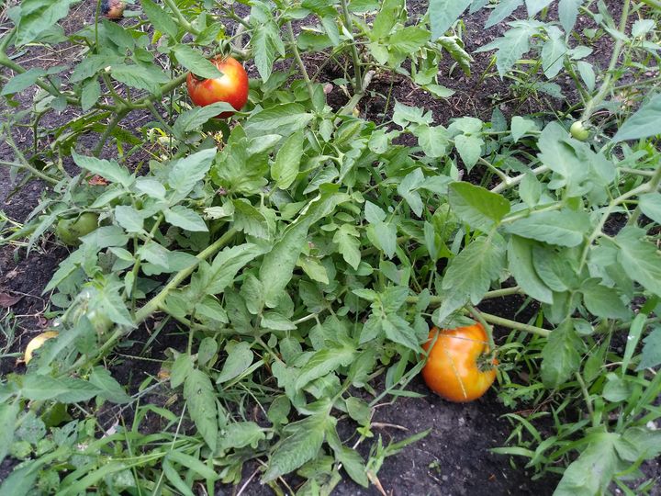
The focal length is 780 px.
**Question:** What depth does the camera see the plant branch @ (299, 60) at? No need to be exact. Reply in plain English.
**Answer:** I'd estimate 99 cm.

**Question:** need width of the ripe red tomato @ (458, 364)
No need to be exact. Reply in plain English.
**Answer:** I'd put it at 8 cm.

**Question:** From where the camera stands, is the ripe red tomato @ (458, 364) or the broad green leaf @ (554, 227) closer? Reply in plain English.
**Answer:** The broad green leaf is the nearer one.

**Question:** Would the tomato leaf @ (202, 405) make it through a 1 cm-wide passage? Yes or no?
**Answer:** no

**Question:** Please work out how wide the green stem @ (155, 301) is. No need to be exact. Reply in plain English.
**Answer:** I'd put it at 1 cm.

**Question:** If you measured from the camera, would the green tomato @ (76, 228) or the tomato leaf @ (202, 405) be closer? Reply in plain English.
**Answer:** the tomato leaf

**Question:** How far apart, point to point, are the plant branch @ (299, 60) and the green tomato @ (76, 228)? No need to be exact. Reply in plain English.
**Answer:** About 35 cm apart.

